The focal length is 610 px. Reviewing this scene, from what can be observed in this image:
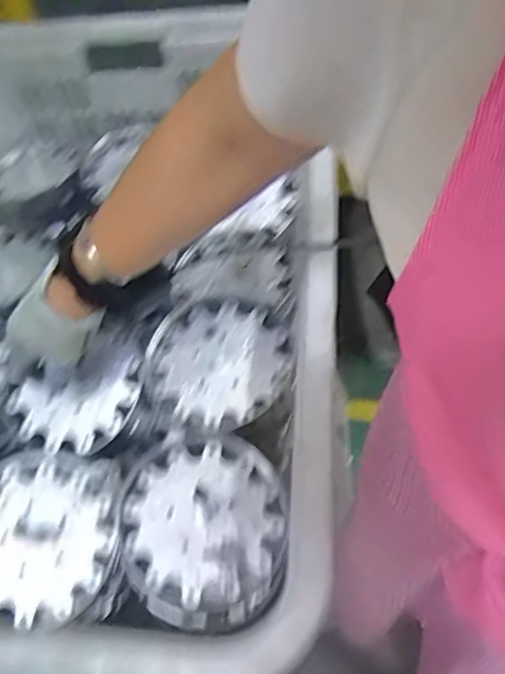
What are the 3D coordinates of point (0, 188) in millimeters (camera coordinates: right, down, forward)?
(-436, -256, 1035)

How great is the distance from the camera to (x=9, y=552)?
0.572 meters

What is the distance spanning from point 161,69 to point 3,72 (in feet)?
0.949

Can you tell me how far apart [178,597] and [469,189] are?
45.2 centimetres

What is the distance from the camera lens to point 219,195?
0.441m

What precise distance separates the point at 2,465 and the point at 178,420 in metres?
0.189

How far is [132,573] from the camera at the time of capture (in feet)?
1.770

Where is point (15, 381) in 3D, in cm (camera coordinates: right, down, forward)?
(-27.8, 5.3, 69.3)

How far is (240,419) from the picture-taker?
620 millimetres

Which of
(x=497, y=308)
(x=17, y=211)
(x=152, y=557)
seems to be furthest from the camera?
(x=17, y=211)

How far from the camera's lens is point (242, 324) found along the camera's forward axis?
0.684m

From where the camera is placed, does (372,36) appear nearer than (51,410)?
Yes

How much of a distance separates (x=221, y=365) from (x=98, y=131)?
0.588 m

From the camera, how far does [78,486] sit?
2.012 ft

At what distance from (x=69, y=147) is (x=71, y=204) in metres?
0.133

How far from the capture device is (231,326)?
0.686 meters

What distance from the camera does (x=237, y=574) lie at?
1.773ft

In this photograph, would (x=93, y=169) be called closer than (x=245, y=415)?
No

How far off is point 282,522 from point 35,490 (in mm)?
256

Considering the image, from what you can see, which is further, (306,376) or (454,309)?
(306,376)

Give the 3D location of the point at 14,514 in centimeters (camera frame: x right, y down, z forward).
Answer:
(-24.1, 18.0, 59.3)

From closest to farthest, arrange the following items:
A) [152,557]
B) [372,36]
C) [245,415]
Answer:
[372,36] < [152,557] < [245,415]

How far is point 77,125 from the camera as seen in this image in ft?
3.424
